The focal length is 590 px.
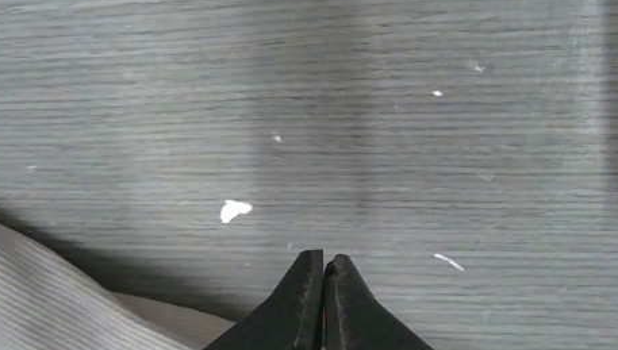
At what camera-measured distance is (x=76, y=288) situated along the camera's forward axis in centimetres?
18.6

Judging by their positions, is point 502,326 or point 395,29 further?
point 502,326

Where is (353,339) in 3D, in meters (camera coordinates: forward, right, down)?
(0.087, 0.007, 0.025)

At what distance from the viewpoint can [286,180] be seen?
0.167 metres

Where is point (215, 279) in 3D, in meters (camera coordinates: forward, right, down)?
(0.185, -0.029, 0.033)

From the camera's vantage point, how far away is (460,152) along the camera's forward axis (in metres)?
0.155

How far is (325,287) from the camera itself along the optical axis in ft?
0.432

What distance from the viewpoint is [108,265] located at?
0.189 m

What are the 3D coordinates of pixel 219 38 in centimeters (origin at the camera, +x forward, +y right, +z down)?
(15.4, -2.3, -3.5)

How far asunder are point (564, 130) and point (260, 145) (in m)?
0.081

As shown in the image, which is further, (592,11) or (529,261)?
(529,261)

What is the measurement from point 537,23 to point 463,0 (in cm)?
1.9

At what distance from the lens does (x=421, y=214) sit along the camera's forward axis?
165 millimetres

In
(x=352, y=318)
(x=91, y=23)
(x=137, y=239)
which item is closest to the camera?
(x=352, y=318)

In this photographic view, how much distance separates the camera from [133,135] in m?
0.169

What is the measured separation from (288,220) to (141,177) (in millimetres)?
45

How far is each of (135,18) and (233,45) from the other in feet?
0.087

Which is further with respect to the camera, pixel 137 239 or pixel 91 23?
pixel 137 239

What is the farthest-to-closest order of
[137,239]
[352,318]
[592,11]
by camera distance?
[137,239] > [592,11] > [352,318]

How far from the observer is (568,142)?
0.149 meters

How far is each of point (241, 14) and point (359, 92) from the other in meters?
0.036

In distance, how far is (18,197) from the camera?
0.184 m

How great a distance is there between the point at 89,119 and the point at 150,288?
58 mm
